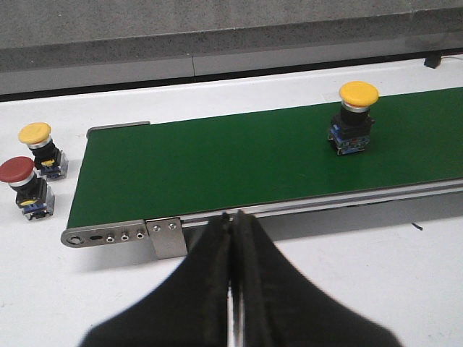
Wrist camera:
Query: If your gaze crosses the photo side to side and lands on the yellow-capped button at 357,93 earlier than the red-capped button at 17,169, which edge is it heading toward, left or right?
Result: Left.
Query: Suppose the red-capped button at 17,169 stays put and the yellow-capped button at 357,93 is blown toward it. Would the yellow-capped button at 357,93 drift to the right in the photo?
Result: No.
